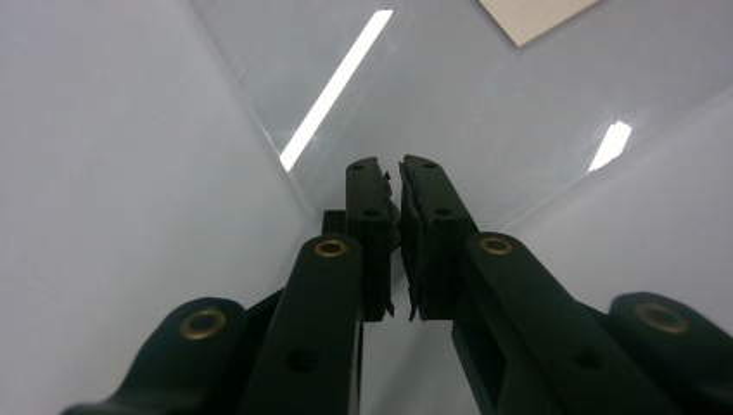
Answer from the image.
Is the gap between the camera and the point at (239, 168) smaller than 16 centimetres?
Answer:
Yes
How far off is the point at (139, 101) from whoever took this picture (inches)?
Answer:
About 5.2 inches
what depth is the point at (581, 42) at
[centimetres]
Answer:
About 12.7 centimetres
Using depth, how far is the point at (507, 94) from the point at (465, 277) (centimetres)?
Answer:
About 7.6 centimetres
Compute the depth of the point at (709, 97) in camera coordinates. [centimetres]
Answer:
About 11.9 centimetres
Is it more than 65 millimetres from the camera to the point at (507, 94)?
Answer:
Yes
